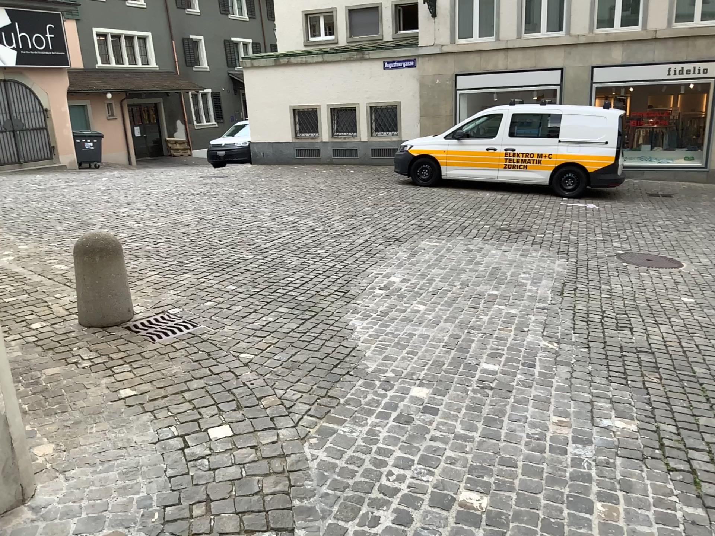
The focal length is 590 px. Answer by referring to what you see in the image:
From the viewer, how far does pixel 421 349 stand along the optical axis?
13.4 feet

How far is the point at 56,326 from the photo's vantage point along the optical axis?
4371mm

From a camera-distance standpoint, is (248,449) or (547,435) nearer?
(248,449)

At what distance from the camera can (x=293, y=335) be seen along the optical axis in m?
4.27

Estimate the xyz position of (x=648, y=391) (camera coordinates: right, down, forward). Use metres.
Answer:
(1.80, 0.74, 3.61)

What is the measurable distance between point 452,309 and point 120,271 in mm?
2649

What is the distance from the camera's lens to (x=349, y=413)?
317 cm

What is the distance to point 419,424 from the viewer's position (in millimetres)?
3090

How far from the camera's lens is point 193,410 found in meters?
3.17

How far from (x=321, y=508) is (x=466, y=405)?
121 cm

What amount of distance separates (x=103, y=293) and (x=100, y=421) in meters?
1.60

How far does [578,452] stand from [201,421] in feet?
6.16

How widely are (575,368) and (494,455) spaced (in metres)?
1.34

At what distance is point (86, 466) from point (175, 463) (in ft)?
1.27

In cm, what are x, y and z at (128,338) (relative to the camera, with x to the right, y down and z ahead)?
(-156, 49, 416)

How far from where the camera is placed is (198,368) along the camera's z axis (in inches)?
145

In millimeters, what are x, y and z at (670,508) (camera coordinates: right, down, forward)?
(1332, 1002, 2484)

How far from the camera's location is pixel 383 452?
2.82m

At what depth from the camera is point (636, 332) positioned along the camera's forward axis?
4641 millimetres
